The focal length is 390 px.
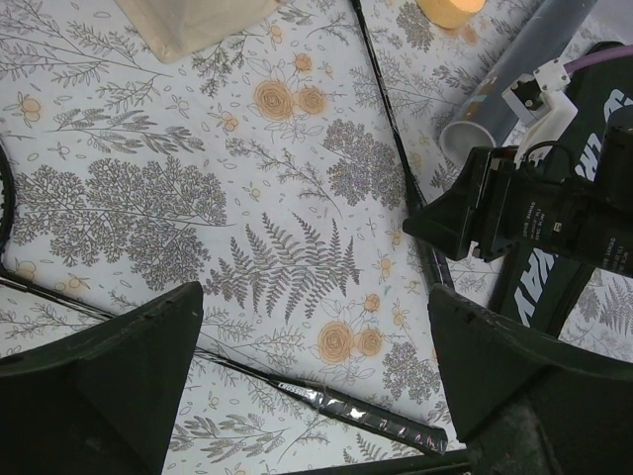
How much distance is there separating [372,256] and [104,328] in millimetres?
325

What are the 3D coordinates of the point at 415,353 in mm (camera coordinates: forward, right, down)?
(415, 106, 122)

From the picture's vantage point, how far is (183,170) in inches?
12.53

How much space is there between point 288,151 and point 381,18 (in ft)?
0.70

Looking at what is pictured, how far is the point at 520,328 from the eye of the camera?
9.7 centimetres

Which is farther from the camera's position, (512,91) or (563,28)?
(563,28)

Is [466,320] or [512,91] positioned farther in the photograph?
[512,91]

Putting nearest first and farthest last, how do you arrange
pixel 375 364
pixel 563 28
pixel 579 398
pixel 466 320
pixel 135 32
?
1. pixel 579 398
2. pixel 466 320
3. pixel 135 32
4. pixel 375 364
5. pixel 563 28

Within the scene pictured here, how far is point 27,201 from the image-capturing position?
10.44 inches

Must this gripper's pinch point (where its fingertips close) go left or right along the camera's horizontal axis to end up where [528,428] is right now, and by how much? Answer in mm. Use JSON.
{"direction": "right", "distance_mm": 45}

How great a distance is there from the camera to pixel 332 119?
0.40 meters

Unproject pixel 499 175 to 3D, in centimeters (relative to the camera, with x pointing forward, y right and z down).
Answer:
(30.8, 14.6, -5.3)

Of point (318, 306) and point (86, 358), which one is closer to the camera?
point (86, 358)

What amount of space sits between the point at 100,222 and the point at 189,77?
0.469ft

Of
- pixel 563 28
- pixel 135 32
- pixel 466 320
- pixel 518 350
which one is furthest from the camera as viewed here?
pixel 563 28

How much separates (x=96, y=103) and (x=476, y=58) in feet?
1.53

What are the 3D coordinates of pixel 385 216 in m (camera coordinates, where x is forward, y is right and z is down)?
(0.414, 0.072, -0.027)

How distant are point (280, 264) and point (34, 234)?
7.34 inches

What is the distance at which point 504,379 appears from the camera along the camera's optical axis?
0.286 ft

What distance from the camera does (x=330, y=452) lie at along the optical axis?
1.168 ft

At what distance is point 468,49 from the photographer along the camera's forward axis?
1.673ft

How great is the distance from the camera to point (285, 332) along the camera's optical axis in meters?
0.35

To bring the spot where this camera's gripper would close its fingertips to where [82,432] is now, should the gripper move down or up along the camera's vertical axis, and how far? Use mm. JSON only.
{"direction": "down", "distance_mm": 18}

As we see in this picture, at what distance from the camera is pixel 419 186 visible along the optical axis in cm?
44.2

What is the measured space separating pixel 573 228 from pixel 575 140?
40.7 centimetres

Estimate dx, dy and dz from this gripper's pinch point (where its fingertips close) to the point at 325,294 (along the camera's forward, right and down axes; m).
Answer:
(0.221, 0.010, 0.032)

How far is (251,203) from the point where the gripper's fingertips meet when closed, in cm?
21.0
